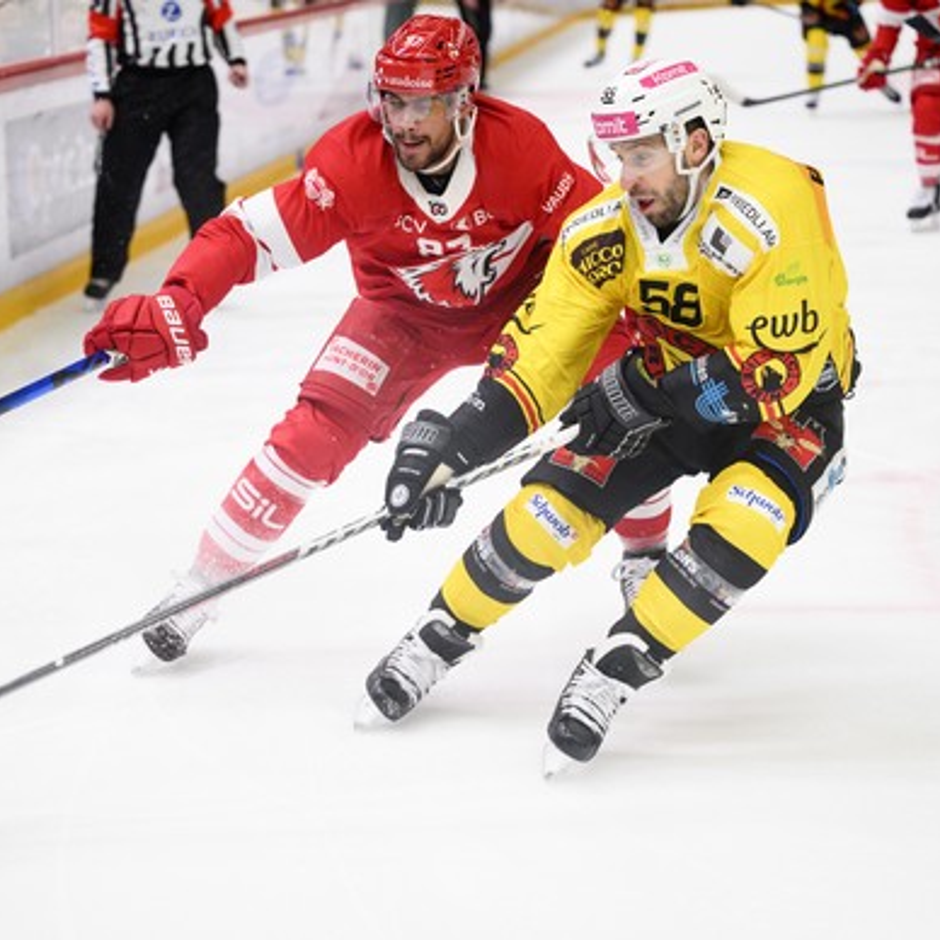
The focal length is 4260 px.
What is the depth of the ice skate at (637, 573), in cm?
740.6
